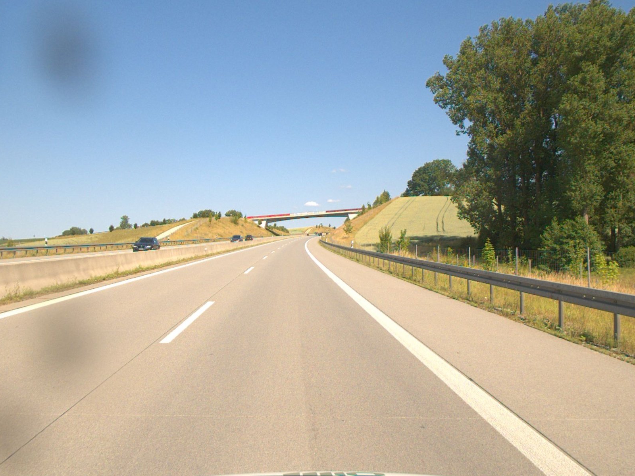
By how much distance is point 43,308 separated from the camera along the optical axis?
13370 millimetres

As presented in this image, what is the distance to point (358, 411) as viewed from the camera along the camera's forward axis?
578 centimetres

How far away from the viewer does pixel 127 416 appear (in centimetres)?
542

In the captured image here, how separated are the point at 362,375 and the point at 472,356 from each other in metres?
2.09

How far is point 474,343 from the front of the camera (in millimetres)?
9585

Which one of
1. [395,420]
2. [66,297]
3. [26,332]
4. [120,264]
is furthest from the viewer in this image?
[120,264]

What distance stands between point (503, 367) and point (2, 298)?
1121cm

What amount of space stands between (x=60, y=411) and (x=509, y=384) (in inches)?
178

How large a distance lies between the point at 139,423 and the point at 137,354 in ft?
10.4

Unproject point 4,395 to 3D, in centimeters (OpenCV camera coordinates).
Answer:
(-298, 143, 603)

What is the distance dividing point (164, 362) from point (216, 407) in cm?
228

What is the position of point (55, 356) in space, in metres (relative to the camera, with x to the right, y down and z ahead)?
(-3.32, 1.44, 8.06)

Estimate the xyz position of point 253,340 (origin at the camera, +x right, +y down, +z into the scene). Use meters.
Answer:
(-0.97, 1.47, 9.67)

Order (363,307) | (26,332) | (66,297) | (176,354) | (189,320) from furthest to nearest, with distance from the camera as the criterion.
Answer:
(66,297) > (363,307) > (189,320) > (26,332) > (176,354)

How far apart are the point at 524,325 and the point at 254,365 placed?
6073mm

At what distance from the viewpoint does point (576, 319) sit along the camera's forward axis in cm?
1280

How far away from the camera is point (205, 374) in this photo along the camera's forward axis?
716cm

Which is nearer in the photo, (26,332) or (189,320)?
(26,332)

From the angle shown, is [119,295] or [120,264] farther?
[120,264]

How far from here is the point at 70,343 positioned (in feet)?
30.0

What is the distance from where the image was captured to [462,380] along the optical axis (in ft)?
23.2

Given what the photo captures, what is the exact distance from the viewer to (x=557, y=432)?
527 cm

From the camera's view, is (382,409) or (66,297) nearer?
(382,409)
